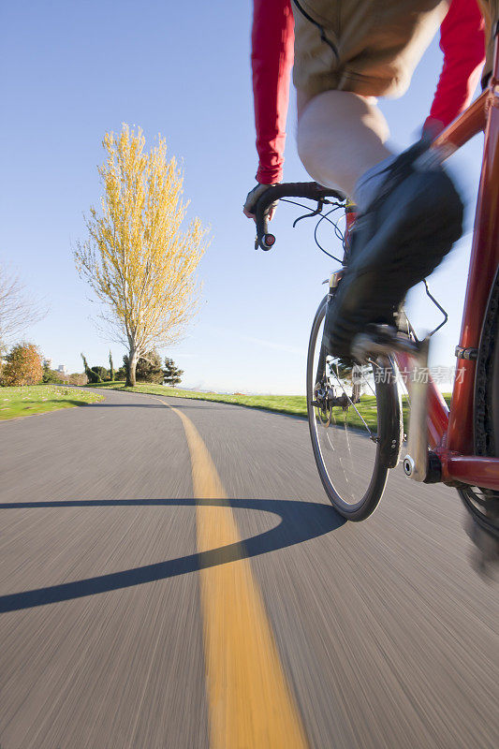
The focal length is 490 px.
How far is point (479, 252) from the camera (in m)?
0.97
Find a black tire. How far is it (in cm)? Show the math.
Location: (378, 447)
Edge pixels: (326, 297), (367, 516)
Size in pixels = √((367 - 326)² + (516 - 297)²) = 223 px
Physical size ≈ 59.8 cm
Distance = focal length · physical size / size in pixels = 490 · 59.8 / 223 = 131.4 cm
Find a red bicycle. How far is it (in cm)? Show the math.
Location: (405, 366)
Edge pixels: (364, 516), (495, 51)
Size in pixels = √((495 - 364)² + (516 - 51)²) = 483 px
Physical size ≈ 106.6 cm
Distance = focal length · physical size / size in pixels = 490 · 106.6 / 483 = 108.1 cm
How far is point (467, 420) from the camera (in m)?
1.02
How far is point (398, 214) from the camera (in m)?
0.84
